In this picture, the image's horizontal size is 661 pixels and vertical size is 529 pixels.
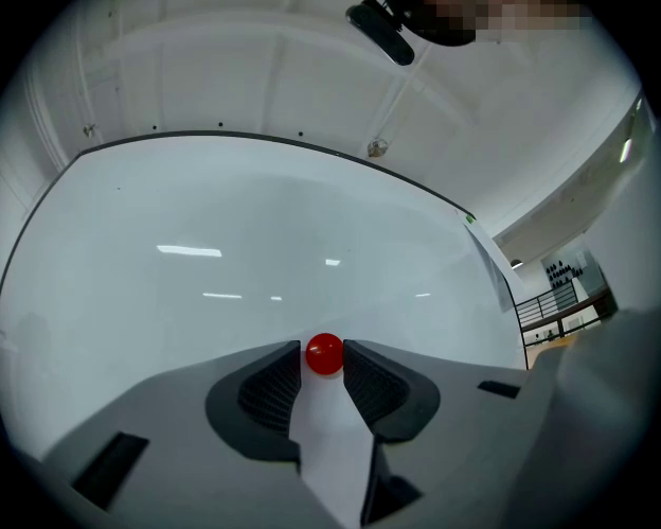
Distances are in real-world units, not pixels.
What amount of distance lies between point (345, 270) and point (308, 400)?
113mm

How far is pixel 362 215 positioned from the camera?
20.4 centimetres

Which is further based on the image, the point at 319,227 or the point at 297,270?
the point at 319,227

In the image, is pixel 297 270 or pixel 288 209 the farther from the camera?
pixel 288 209

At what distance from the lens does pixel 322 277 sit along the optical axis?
0.142m

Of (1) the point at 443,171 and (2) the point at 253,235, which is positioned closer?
(2) the point at 253,235

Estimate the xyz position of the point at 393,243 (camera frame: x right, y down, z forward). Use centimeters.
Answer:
(8.3, -2.8, 20.1)

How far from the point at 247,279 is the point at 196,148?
23.0 cm

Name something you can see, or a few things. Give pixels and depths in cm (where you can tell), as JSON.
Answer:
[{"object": "magnet", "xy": [325, 355], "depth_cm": 11.3}, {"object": "paper", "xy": [492, 265]}]

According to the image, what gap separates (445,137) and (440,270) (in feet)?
7.461

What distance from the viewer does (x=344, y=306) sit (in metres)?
0.136

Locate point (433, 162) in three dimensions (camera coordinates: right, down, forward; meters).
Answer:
(1.455, -1.425, 1.788)

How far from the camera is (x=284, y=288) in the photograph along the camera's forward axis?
4.94 inches

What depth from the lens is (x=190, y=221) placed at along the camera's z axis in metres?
0.119

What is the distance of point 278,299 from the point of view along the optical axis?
0.120 meters

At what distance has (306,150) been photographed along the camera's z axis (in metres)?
0.243

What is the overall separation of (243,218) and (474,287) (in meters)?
0.374

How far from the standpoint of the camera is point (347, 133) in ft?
5.872
